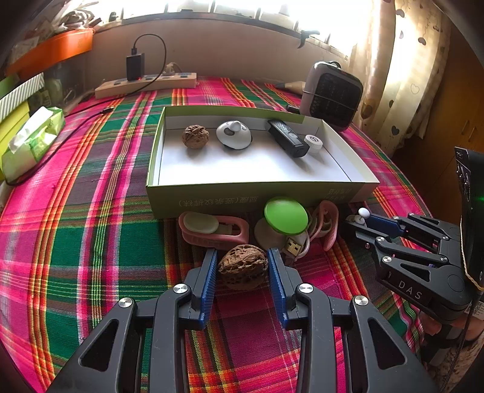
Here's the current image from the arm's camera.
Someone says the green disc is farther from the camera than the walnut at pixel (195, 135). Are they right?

no

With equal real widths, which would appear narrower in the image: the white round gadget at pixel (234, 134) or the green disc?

the white round gadget

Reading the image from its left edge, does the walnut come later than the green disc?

no

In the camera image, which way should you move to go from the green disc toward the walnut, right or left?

left

